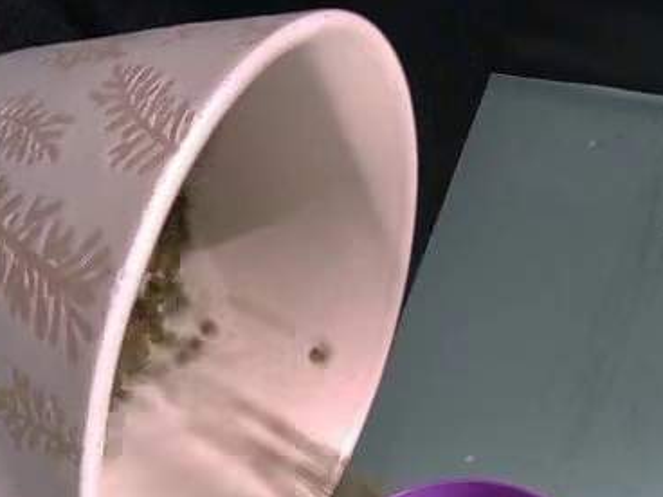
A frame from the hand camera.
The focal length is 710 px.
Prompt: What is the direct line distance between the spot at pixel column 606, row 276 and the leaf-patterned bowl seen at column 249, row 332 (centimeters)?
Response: 62.4

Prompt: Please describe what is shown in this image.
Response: A pale pinkish-white container with a leaf pattern is tipped on its side with small greenish-brown pieces inside it, above the edge of a purple object and beside a flat grey surface, against a dark background.

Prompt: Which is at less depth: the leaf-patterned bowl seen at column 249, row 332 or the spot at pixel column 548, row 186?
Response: leaf-patterned bowl seen at column 249, row 332

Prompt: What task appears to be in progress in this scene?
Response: Pouring out small greenish-brown pieces

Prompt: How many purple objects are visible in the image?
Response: One

